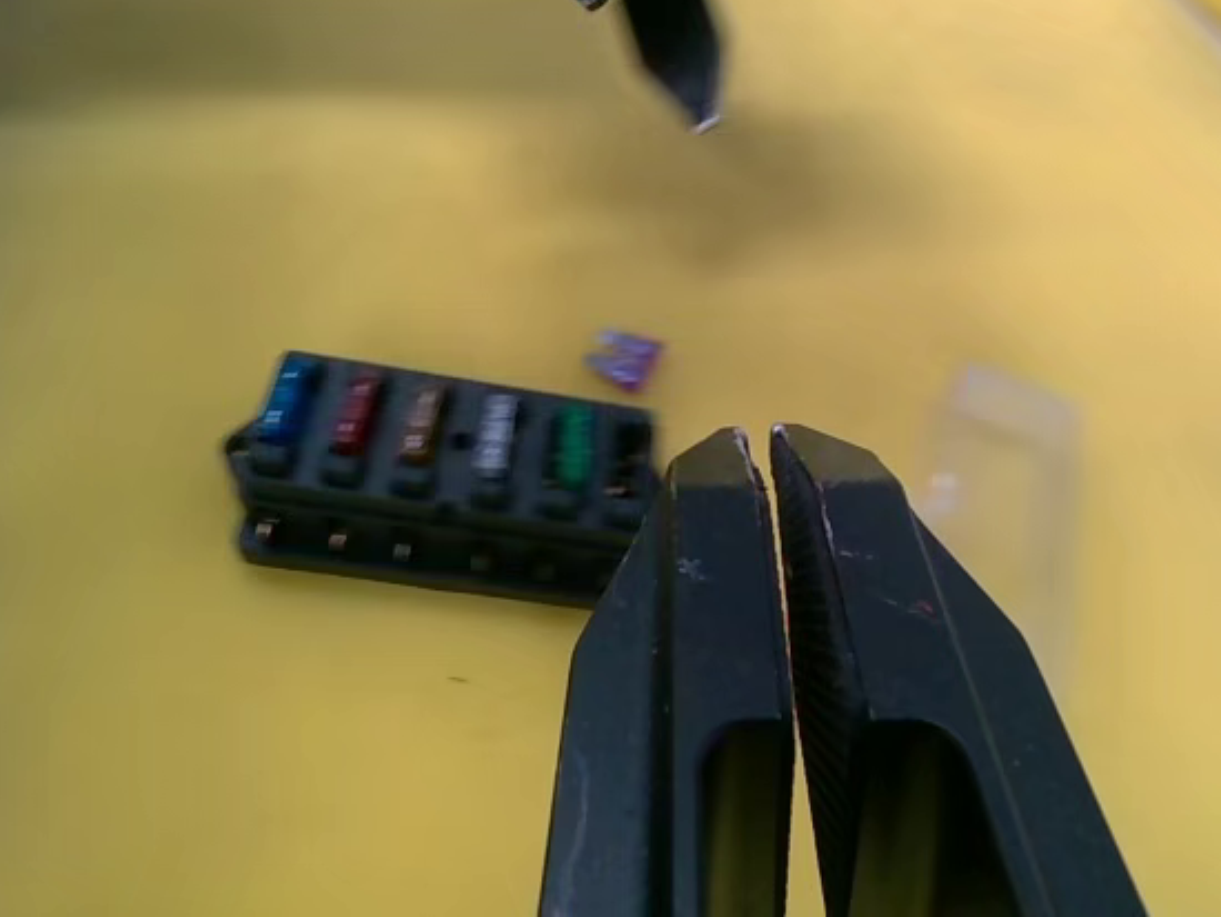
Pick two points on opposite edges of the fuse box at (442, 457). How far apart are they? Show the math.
Actual span ≈ 4.5 cm
Opposite edges: (421, 585), (455, 379)
Span in pixels = √((455 − 421)² + (585 − 379)²) = 209 px
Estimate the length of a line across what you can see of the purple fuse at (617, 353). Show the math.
Actual span ≈ 1.6 cm
Opposite edges: (598, 344), (651, 370)
Span in pixels = √((651 − 598)² + (370 − 344)²) = 59 px
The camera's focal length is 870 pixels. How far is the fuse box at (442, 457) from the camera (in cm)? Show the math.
Depth = focal length × actual span / span in pixels = 870 × 4.5 / 209 = 18.7 cm
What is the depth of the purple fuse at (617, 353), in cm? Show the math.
Depth = focal length × actual span / span in pixels = 870 × 1.6 / 59 = 23.6 cm
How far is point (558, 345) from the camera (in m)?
0.235
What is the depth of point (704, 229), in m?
0.269
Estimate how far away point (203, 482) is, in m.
0.194
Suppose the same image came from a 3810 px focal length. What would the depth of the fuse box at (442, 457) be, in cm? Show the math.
Depth = focal length × actual span / span in pixels = 3810 × 4.5 / 209 = 82.0 cm
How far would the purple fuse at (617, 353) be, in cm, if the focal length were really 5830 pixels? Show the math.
Depth = focal length × actual span / span in pixels = 5830 × 1.6 / 59 = 158.1 cm
